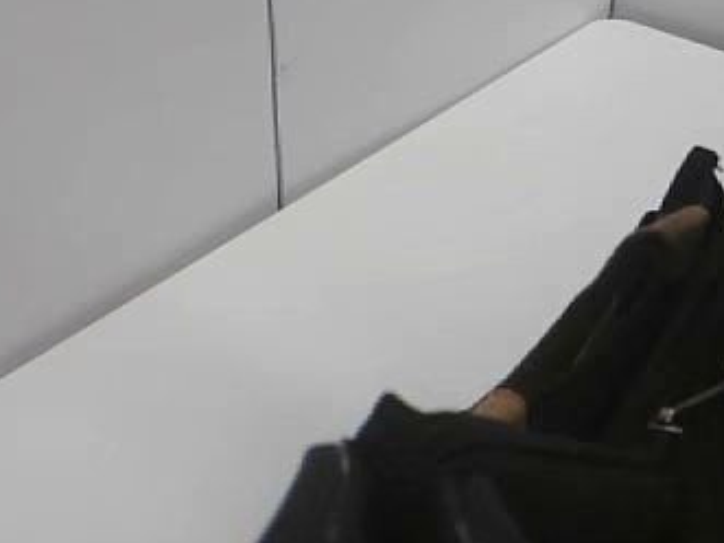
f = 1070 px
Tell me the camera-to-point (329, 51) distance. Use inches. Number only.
24.1
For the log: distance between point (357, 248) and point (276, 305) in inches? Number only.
2.5
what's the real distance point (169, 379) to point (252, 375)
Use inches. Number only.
1.6
